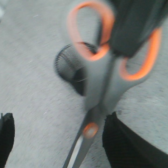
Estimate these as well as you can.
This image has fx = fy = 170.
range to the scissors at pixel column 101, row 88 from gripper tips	0.05 m
